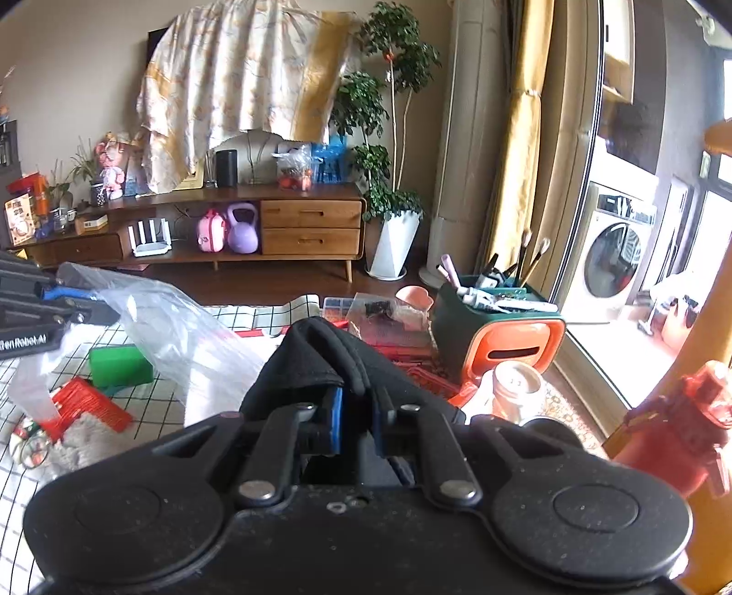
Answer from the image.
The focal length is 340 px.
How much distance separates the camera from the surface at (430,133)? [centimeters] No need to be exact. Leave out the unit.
164
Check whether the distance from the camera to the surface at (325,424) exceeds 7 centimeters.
Yes
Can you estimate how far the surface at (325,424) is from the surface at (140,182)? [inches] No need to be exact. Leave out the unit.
86
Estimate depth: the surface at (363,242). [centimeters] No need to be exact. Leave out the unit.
182
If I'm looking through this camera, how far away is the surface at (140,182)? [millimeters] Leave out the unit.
1644
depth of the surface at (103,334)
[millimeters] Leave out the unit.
565
